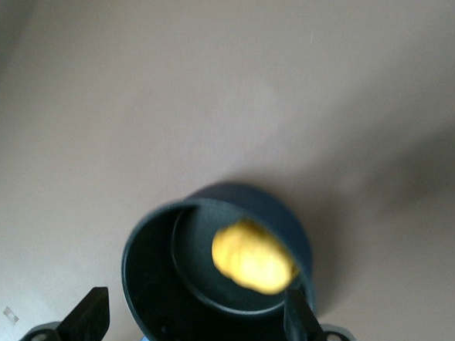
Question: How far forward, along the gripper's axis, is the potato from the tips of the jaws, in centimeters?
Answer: 9.2

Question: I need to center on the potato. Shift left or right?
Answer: right

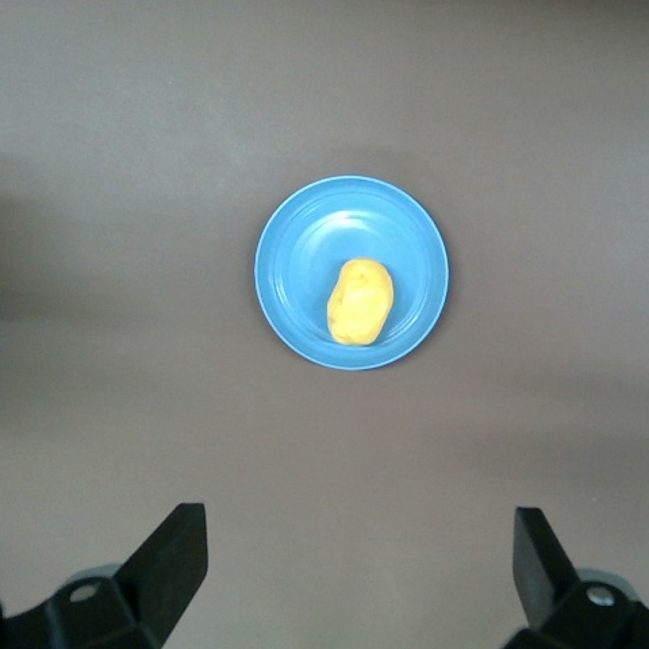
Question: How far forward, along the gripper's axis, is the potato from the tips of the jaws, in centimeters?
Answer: 35.4

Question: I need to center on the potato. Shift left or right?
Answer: left

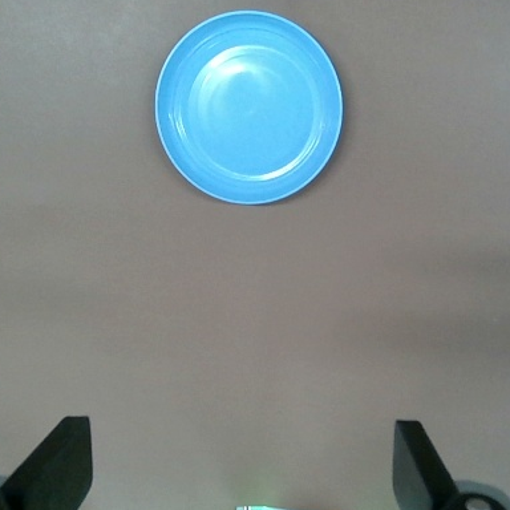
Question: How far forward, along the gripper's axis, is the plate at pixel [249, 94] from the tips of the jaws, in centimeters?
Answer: 40.6

